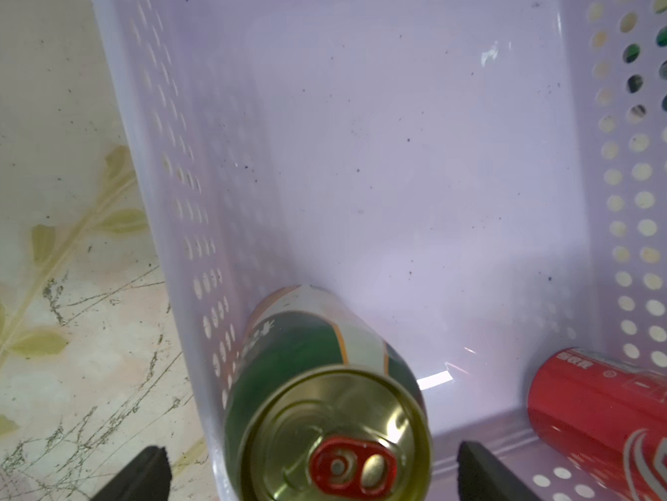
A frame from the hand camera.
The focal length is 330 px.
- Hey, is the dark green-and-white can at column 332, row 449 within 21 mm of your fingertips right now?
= yes
